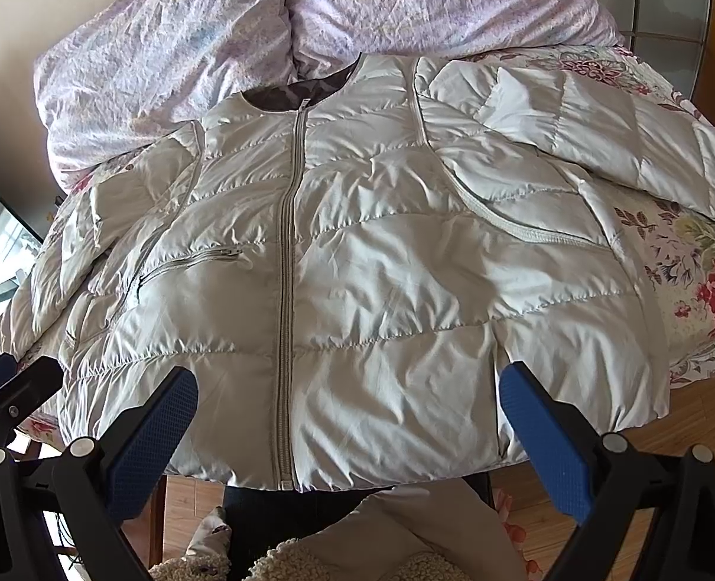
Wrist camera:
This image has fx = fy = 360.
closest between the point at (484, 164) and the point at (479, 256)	point at (479, 256)
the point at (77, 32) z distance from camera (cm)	43.7
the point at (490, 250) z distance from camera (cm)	25.8
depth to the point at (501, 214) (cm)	27.0
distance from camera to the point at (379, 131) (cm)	36.7
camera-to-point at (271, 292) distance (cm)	26.3
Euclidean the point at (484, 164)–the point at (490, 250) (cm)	9.4
